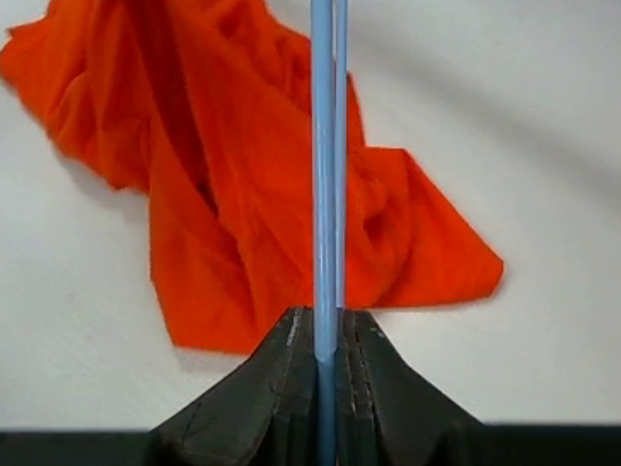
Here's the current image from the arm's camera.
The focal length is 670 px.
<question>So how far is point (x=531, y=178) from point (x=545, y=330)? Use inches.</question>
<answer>4.4 inches</answer>
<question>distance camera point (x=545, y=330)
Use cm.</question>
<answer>44.1 centimeters</answer>
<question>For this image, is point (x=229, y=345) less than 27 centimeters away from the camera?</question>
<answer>no</answer>
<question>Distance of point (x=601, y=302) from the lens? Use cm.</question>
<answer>44.4 centimeters</answer>
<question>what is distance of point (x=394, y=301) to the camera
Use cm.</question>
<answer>45.2 centimeters</answer>
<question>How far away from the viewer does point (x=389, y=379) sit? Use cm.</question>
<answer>9.7 centimeters</answer>
